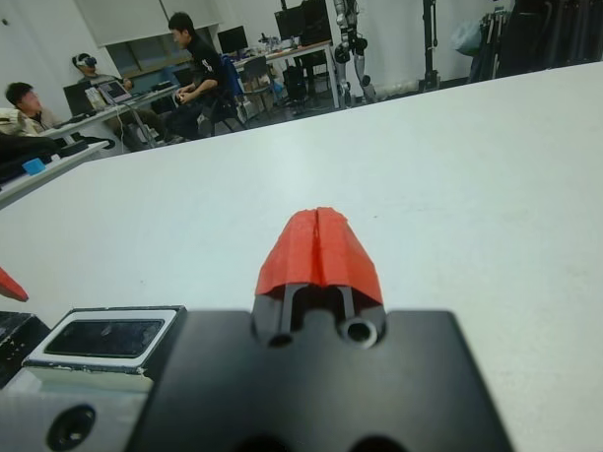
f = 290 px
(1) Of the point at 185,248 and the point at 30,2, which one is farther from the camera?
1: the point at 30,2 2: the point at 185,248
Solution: 1
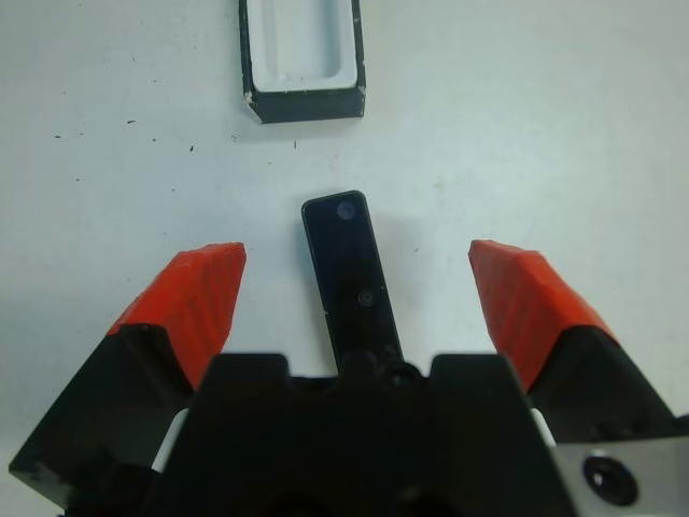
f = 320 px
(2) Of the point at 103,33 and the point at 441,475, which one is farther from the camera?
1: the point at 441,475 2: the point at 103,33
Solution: 2
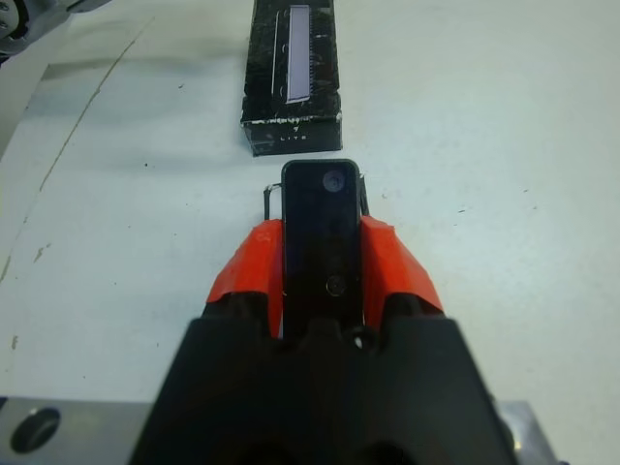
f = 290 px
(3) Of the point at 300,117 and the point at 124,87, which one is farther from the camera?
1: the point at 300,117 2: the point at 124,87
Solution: 2
